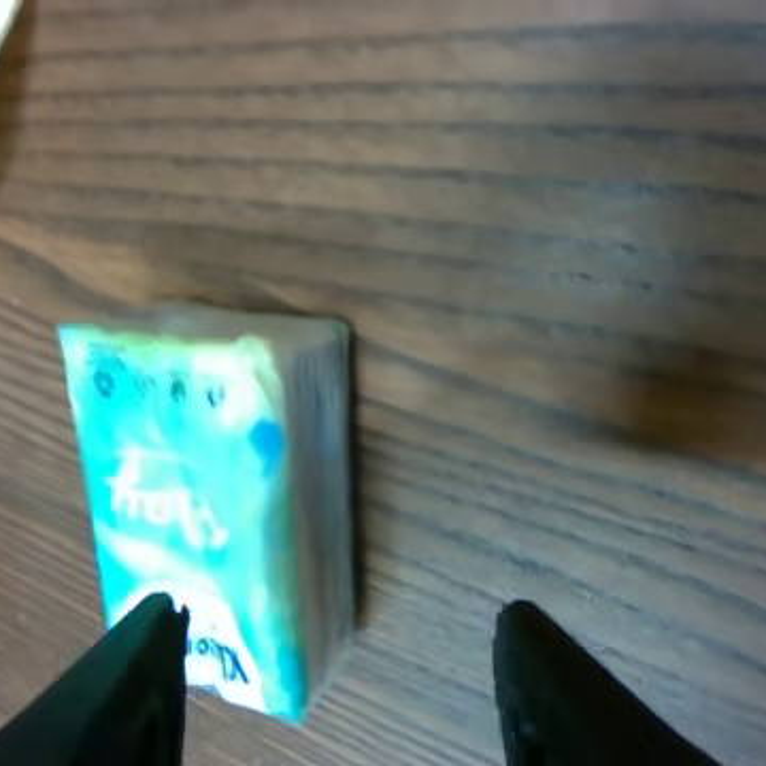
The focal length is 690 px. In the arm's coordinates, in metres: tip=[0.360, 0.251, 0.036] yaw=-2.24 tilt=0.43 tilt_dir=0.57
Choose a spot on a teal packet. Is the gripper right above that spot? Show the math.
Teal packet: pixel (207, 390)
Where the gripper would land: (450, 503)
Error right in the picture ≈ -0.035 m
Error up in the picture ≈ 0.026 m
Picture right, in the arm's axes = (cos(yaw), sin(yaw)) = (cos(-2.24), sin(-2.24)) = (-0.620, -0.784)
Picture up, in the arm's axes = (-sin(yaw), cos(yaw)) = (0.784, -0.620)
Move = error right × picture right + error up × picture up = -0.035 × (-0.620, -0.784) + 0.026 × (0.784, -0.620) = (0.042, 0.011) m
Target = tip + move = (0.360, 0.251) + (0.042, 0.011) = (0.402, 0.262) m
Distance to move = √(0.042² + 0.011²) = 0.043 m
Lined up (within 0.02 m)? 0.043 ≥ 0.02, so no
